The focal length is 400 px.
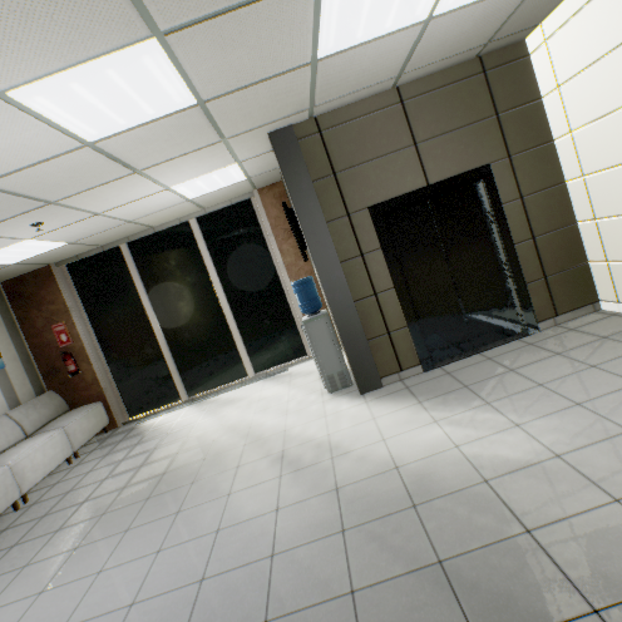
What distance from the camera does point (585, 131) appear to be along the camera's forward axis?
13.7 feet

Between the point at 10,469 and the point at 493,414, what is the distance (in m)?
5.87

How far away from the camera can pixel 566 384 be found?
351cm

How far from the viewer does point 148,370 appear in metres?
7.81

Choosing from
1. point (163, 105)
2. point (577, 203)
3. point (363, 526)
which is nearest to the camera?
point (363, 526)

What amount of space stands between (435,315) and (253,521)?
3139 millimetres

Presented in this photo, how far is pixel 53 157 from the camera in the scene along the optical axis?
11.0 ft

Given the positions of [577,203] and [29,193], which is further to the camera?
[577,203]

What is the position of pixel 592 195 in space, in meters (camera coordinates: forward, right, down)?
(4.40, 3.10, -1.28)

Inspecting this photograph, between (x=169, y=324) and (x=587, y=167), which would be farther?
(x=169, y=324)

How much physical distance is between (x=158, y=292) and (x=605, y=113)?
7.06m

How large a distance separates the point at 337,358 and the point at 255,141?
9.41 feet

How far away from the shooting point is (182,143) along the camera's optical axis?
3.99 metres

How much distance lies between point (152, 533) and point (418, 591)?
2458mm

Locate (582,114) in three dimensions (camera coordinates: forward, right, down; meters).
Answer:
(4.13, 2.82, -2.04)

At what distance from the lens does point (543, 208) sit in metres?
4.76

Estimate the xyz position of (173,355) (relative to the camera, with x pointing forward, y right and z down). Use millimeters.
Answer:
(7782, -2660, 855)

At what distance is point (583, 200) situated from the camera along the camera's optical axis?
14.9 feet

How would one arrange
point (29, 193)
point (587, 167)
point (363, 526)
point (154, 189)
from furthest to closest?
point (154, 189), point (587, 167), point (29, 193), point (363, 526)

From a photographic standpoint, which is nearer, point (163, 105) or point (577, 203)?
point (163, 105)

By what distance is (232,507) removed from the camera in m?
3.48

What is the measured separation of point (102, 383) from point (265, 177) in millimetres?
4901

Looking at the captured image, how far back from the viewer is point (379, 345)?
4912mm
